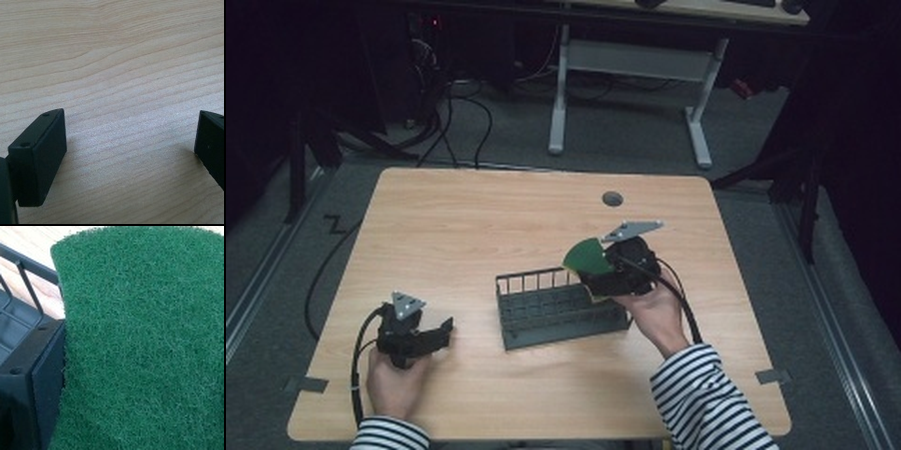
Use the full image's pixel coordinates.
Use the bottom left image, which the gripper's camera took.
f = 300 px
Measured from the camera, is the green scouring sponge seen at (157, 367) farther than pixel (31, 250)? No.
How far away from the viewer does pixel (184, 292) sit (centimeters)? 8.3cm.
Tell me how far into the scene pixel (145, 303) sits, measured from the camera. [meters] 0.083m.
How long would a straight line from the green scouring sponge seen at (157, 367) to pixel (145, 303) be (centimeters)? 1.8cm.
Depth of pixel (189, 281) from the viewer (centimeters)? 8.4cm.
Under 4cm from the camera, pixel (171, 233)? No.
